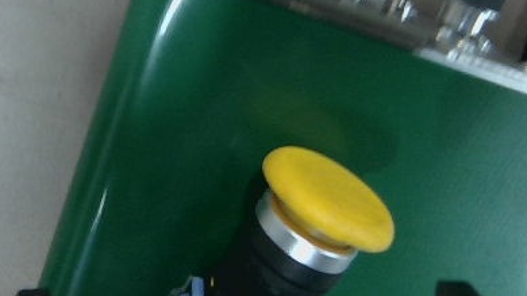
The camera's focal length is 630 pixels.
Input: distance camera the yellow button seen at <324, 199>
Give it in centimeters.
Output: ~16.9 centimeters.
